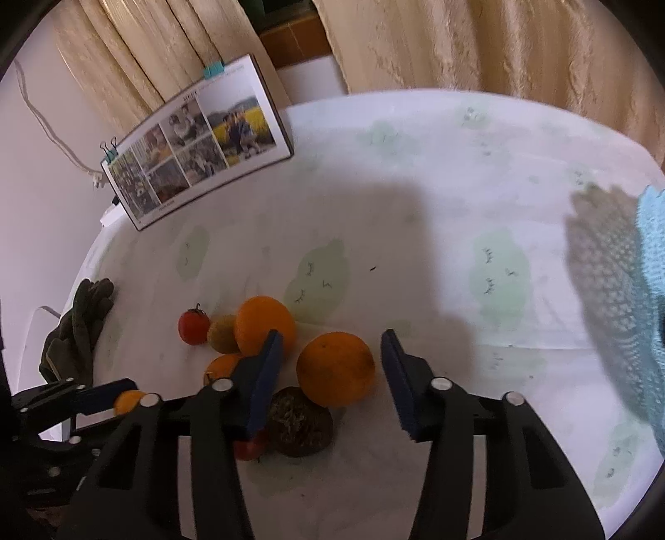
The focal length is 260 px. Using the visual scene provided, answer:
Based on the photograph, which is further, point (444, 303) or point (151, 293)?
point (151, 293)

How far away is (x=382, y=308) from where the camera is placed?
0.150 metres

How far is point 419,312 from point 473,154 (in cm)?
16.6

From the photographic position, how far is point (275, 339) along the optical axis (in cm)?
10.9

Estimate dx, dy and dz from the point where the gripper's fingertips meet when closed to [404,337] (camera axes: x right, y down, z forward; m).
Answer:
(0.041, 0.000, 0.007)

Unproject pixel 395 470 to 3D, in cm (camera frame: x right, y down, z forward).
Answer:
(3.4, 10.1, 9.8)

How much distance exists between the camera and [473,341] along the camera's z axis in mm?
121

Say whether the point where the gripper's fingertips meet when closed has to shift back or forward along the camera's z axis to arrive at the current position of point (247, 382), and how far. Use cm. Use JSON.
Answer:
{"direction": "back", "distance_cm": 4.8}

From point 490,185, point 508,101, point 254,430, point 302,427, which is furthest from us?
point 508,101

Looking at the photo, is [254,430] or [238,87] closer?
[254,430]

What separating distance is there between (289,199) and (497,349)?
210 millimetres

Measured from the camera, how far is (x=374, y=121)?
0.268 m

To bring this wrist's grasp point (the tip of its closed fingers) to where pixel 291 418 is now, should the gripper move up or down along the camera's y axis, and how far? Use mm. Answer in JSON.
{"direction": "down", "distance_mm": 35}

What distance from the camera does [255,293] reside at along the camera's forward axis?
187 millimetres

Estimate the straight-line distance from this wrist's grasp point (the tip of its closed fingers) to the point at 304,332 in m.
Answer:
0.033

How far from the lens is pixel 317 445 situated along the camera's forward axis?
0.106m

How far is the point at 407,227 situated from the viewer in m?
0.174

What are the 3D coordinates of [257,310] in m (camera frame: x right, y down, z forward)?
(-0.041, 0.022, 0.142)

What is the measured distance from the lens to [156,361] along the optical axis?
183 millimetres

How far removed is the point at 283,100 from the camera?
0.517 meters

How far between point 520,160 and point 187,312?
0.318m

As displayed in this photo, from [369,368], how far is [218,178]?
29.3 cm

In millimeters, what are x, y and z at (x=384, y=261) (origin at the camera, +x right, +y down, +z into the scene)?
(37, -7, 166)

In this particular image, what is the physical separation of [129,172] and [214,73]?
0.197 meters

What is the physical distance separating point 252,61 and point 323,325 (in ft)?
0.924

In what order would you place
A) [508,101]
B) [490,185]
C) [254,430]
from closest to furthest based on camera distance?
[254,430]
[490,185]
[508,101]
